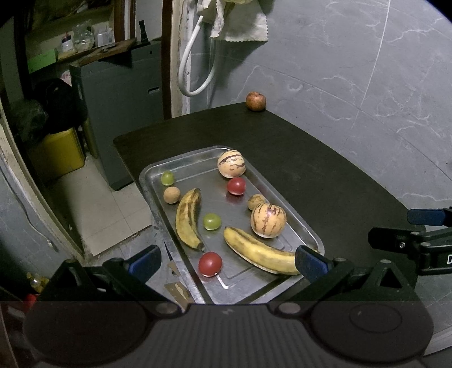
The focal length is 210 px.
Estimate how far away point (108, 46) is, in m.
0.810
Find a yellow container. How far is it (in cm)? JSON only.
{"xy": [61, 152], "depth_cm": 121.0}
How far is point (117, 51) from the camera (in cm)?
72.4
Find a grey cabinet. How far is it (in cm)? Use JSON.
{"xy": [118, 113], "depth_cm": 98.6}
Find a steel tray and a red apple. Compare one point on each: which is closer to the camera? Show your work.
Steel tray: at (262, 285), depth ~ 26.1 cm
Red apple: at (255, 100), depth ~ 60.2 cm
Compare the depths: 26.1 < 60.2
Closer to the camera: steel tray
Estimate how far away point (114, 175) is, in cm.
120.8
